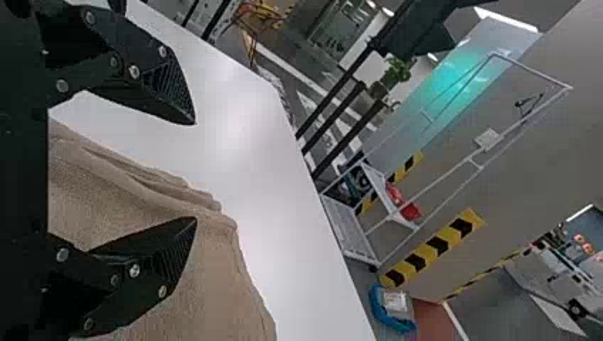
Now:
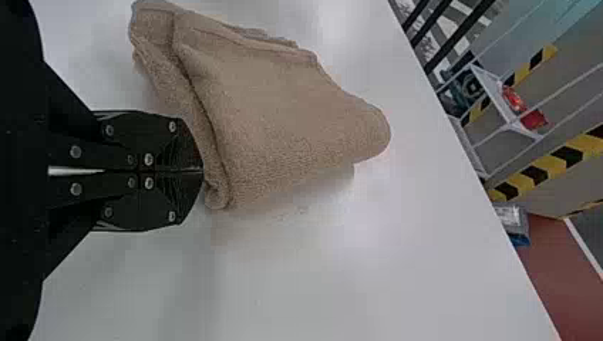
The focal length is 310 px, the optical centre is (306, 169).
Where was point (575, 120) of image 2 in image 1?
[440, 214]
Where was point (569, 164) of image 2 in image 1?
[439, 252]
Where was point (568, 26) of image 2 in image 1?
[428, 140]
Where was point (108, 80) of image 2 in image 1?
out of view
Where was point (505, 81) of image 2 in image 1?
[388, 179]
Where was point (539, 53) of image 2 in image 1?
[410, 159]
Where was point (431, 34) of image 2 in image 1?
[330, 132]
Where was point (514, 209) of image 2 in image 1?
[401, 295]
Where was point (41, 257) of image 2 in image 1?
on the gripper
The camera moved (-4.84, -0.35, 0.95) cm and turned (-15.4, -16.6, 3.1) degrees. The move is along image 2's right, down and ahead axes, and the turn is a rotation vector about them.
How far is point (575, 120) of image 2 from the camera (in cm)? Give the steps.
Same point in image 1: (440, 214)
Lens distortion: small
Corrected for the turn = (440, 214) rotated by (15.4, 16.6, -3.1) degrees = (567, 119)
Disparity in x = 567 − 575 = -8 px, too small to triangulate
Depth by eye ≈ 168.4 cm
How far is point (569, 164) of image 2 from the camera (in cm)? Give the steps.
Same point in image 1: (439, 252)
Lens distortion: small
Corrected for the turn = (439, 252) rotated by (15.4, 16.6, -3.1) degrees = (560, 163)
Disparity in x = 560 − 569 = -9 px, too small to triangulate
Depth by eye ≈ 172.2 cm
